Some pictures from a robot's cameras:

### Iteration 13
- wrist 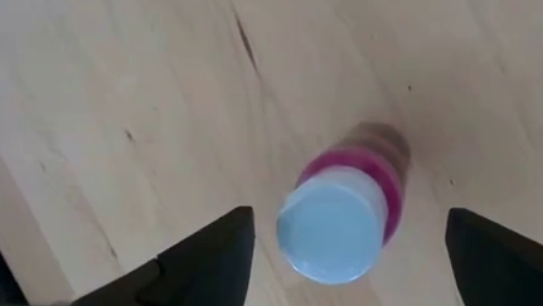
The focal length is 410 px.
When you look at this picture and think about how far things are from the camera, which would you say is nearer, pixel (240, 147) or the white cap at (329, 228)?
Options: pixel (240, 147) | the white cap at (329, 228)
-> the white cap at (329, 228)

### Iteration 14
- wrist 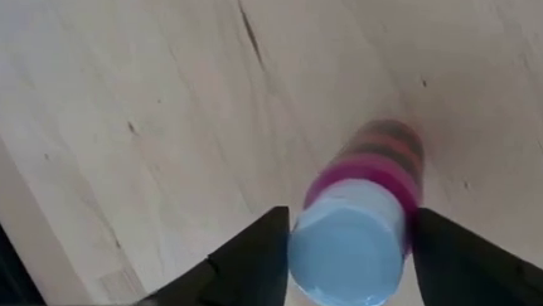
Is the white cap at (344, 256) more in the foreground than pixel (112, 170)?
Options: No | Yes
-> Yes
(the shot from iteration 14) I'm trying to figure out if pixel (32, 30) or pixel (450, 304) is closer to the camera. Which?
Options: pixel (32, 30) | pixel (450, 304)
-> pixel (450, 304)

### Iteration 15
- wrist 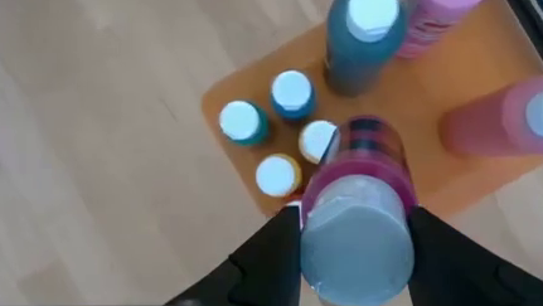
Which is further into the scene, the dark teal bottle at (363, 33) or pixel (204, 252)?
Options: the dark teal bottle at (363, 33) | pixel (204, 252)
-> pixel (204, 252)
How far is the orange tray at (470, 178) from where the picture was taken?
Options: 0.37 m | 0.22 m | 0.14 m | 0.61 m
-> 0.37 m
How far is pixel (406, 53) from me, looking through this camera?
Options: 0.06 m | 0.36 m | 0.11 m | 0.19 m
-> 0.36 m
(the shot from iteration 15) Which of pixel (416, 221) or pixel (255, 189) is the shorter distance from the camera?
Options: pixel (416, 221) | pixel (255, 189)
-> pixel (416, 221)
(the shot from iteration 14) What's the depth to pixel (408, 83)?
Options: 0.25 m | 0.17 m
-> 0.17 m
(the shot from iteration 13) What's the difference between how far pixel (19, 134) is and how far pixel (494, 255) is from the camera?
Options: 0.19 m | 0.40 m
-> 0.19 m
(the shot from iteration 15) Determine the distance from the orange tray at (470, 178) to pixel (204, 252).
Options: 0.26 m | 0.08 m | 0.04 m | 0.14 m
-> 0.26 m
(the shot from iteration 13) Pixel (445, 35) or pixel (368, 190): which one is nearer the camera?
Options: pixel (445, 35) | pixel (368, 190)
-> pixel (368, 190)
